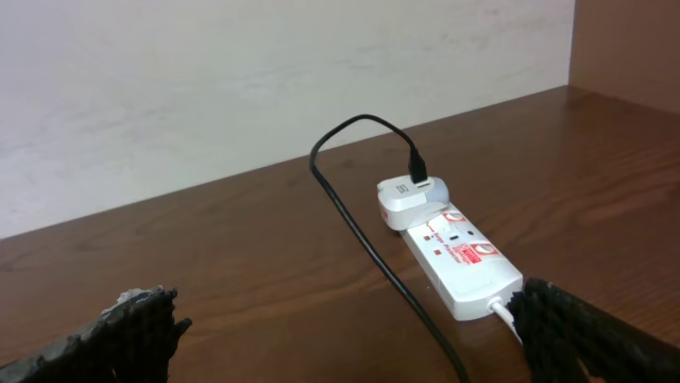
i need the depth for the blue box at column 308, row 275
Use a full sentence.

I can't find the blue box in this picture.

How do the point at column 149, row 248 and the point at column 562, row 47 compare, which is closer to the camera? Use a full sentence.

Of the point at column 149, row 248 and the point at column 562, row 47, the shallower in depth is the point at column 149, row 248.

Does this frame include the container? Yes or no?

no

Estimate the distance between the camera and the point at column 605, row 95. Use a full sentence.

The distance between the lens and the point at column 605, row 95 is 58.4 cm.

